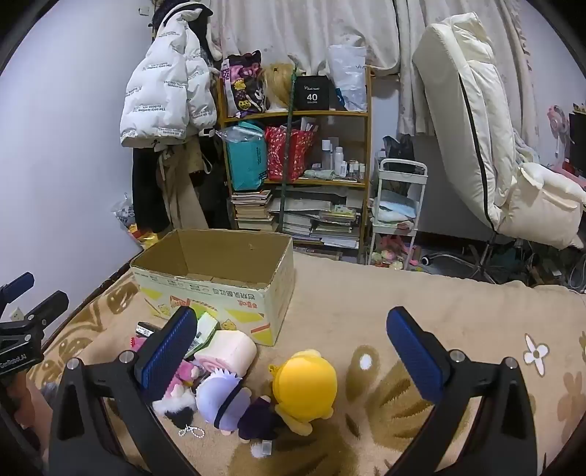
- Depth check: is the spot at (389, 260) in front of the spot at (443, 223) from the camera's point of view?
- Yes
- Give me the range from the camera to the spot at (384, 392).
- ~23.5 centimetres
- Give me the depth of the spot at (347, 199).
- ~110.0 centimetres
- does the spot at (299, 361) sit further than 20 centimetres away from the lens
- Yes
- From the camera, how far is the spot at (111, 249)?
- ~99.6 centimetres
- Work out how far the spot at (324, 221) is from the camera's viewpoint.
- ~112.8 centimetres
